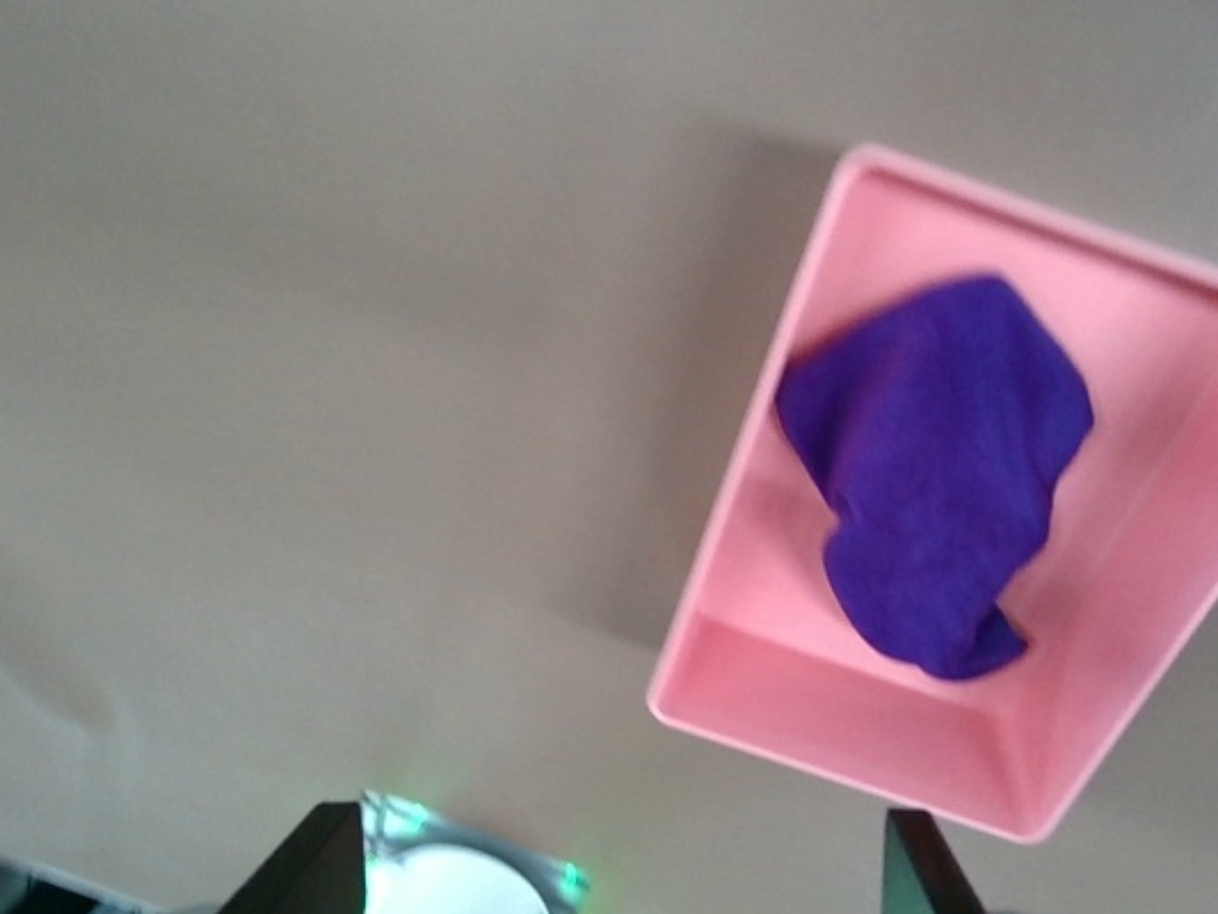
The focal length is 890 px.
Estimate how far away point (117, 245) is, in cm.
53.1
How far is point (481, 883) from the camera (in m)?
0.706
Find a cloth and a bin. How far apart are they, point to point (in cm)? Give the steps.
Cloth: pixel (938, 501), depth ≈ 49.5 cm
Bin: pixel (1198, 433), depth ≈ 47.2 cm
Gap across the image ≈ 14.0 cm
Depth gap = 49.5 - 47.2 = 2.3 cm
Straight-line distance = √(gap across the image² + depth gap²) = √(14.0² + 2.3²) = 14.2 cm
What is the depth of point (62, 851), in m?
0.819
